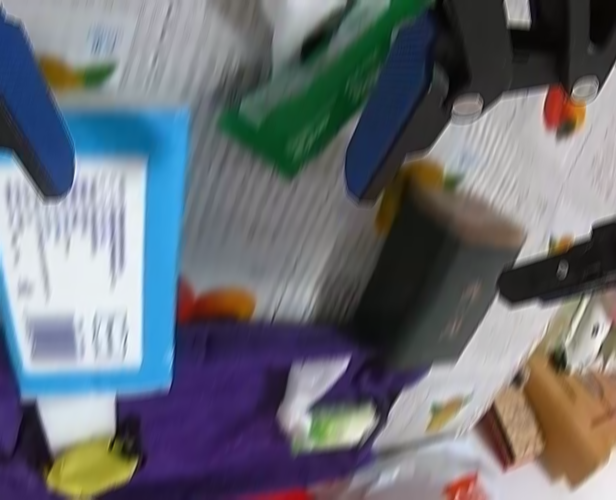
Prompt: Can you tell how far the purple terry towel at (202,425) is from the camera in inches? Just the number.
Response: 13.8

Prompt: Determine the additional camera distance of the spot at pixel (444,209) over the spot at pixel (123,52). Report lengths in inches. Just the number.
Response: 3.3

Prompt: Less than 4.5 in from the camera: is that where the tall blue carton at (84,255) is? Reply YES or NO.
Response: NO

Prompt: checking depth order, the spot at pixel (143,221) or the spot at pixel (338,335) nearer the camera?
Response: spot at pixel (143,221)

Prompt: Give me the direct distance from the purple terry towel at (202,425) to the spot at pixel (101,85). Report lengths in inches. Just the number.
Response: 11.2

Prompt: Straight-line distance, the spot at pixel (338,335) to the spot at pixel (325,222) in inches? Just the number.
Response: 3.4

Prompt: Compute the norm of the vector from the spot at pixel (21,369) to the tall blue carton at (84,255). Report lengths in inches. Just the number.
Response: 3.1

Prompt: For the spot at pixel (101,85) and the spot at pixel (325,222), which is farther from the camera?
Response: spot at pixel (325,222)

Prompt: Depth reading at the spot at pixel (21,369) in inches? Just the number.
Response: 7.3

